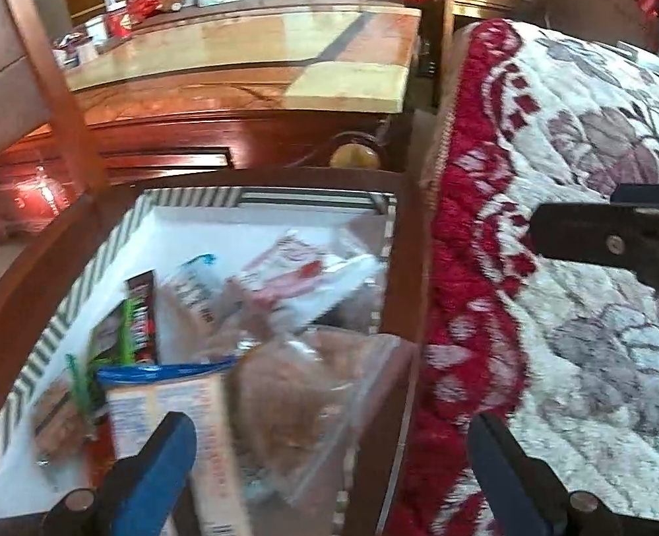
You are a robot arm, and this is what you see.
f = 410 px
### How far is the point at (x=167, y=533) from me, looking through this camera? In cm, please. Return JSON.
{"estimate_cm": 14.3}

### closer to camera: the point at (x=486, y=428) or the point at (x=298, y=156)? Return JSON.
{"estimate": "point at (x=486, y=428)"}

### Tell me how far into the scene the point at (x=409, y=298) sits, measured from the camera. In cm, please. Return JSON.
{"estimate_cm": 28.4}

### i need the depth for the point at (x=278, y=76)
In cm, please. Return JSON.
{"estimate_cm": 59.0}

